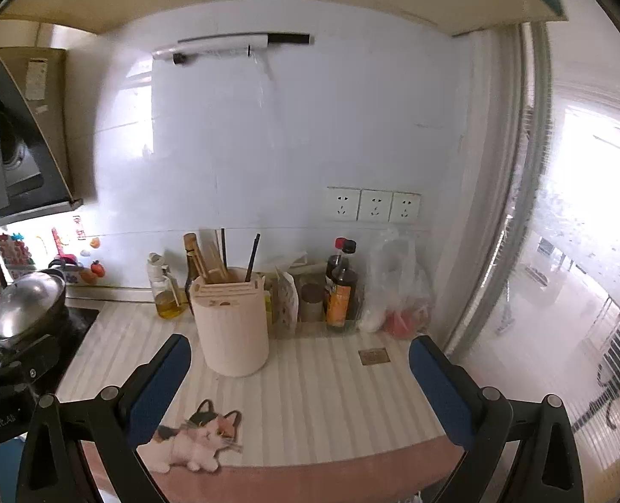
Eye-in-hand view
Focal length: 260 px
Of the point at <301, 472> and the point at <319, 196>, the one in front from the camera's view is the point at <301, 472>.
Straight-line distance, the point at <301, 472> to the point at <350, 195>: 614 mm.
Comparing the point at <272, 262> and the point at <211, 96>, the smaller distance from the camera belongs to the point at <211, 96>.
Seen from the camera, the point at <382, 359> lies at a depth of 589 mm.
The 3D distance between the point at <272, 262> and the point at <211, 96> comes to 431 mm.
Along the camera's viewing axis, the point at <254, 138> is 544 mm out.
Measured from the camera, the point at <350, 195> is 641 mm away.
